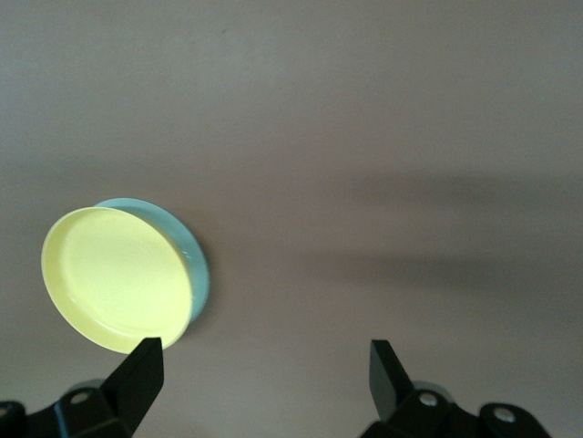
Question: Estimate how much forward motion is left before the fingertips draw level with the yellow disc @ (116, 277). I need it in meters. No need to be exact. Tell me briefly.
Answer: It's 0.24 m.

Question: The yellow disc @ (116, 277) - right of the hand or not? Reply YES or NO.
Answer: NO

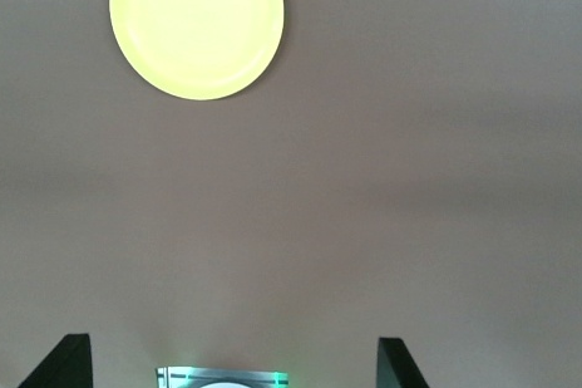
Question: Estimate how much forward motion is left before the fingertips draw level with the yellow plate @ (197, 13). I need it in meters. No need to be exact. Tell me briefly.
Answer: It's 0.39 m.

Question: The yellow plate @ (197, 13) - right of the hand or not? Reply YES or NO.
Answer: NO

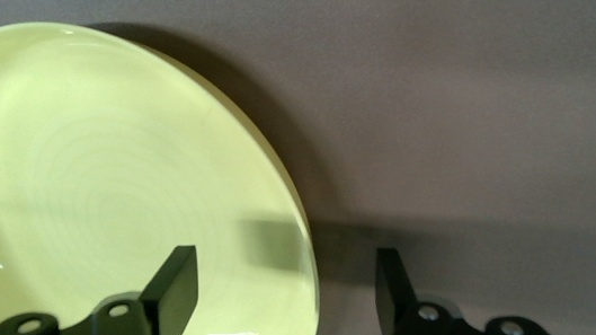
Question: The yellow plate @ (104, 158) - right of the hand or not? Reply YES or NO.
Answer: NO

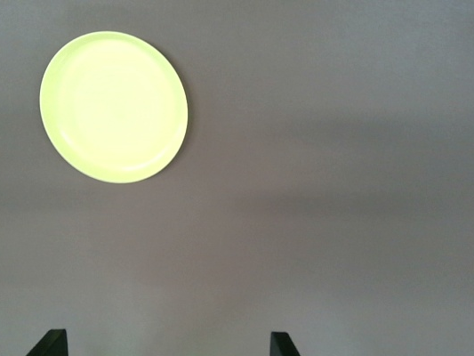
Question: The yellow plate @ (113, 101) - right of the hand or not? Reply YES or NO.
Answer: NO

